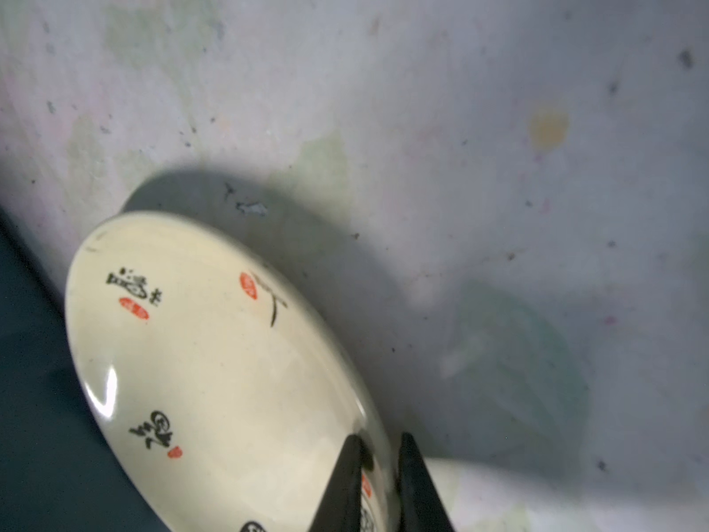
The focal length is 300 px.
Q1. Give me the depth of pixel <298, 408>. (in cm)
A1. 10.3 cm

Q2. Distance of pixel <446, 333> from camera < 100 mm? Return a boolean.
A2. True

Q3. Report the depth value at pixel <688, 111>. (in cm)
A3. 4.9 cm

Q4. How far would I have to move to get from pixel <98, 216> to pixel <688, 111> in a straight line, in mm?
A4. 186 mm

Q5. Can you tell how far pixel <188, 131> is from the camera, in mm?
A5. 100 mm

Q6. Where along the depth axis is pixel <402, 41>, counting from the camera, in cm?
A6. 6.6 cm

